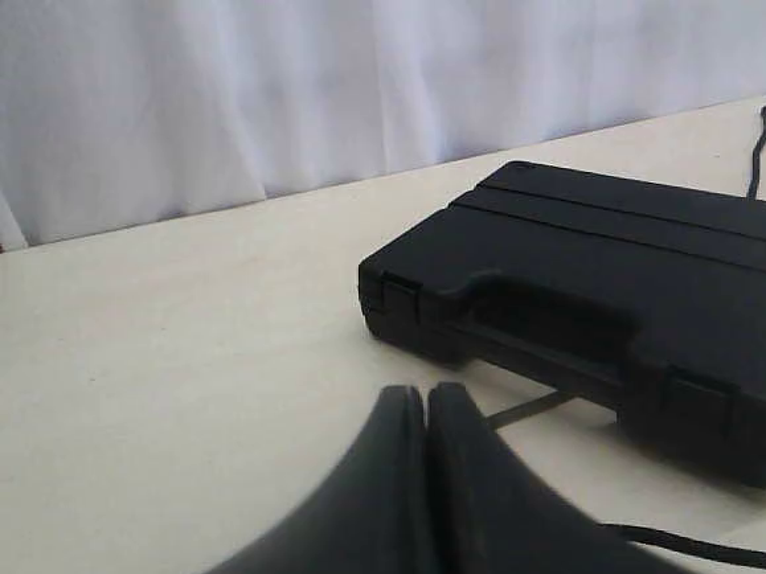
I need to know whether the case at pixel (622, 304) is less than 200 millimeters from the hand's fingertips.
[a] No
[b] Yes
a
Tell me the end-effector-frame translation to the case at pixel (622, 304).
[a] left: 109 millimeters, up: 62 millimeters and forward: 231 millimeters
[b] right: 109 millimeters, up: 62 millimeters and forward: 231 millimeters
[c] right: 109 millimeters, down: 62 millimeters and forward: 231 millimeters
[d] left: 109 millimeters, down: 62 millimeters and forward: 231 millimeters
c
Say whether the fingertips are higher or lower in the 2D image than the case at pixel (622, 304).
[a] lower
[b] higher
a
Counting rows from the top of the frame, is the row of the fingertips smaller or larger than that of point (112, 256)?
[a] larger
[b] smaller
a
